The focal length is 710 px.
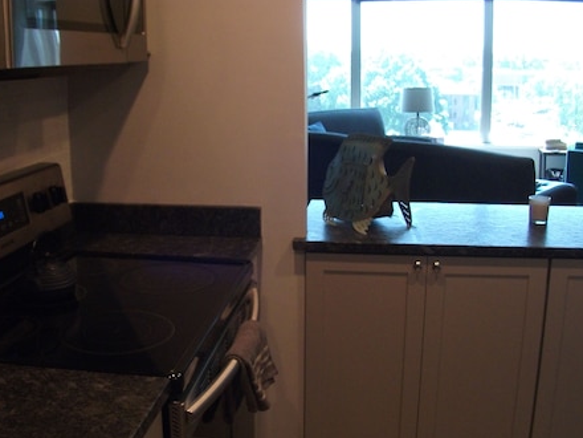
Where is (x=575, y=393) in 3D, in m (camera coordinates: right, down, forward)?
(0.87, 0.53, 2.21)

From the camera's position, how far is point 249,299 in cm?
192

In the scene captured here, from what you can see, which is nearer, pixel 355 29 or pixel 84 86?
pixel 84 86

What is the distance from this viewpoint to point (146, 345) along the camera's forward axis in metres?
1.40

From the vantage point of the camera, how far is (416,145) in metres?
3.66

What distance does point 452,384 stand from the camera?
2.22 metres

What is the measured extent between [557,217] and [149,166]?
4.49 feet

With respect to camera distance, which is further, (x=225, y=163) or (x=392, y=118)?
(x=392, y=118)

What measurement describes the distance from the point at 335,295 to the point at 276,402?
42 cm

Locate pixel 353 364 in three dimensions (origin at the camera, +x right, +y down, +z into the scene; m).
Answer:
(0.19, 0.45, 2.23)

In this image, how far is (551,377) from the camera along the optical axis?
2196mm

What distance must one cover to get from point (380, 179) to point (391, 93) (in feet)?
17.1

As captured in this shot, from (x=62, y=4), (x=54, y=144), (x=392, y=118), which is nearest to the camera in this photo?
(x=62, y=4)

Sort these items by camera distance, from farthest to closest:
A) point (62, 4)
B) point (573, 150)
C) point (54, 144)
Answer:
point (573, 150) > point (54, 144) > point (62, 4)

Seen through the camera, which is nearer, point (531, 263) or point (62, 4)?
point (62, 4)

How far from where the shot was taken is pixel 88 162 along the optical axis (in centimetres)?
215

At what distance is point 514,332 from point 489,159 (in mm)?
1632

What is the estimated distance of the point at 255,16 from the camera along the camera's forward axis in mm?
1991

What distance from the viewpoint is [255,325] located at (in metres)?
1.72

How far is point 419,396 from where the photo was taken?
2.23 metres

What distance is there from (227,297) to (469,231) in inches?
35.5

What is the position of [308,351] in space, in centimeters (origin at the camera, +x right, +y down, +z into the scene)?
(5, 41, 223)

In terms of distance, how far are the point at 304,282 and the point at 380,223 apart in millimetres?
328
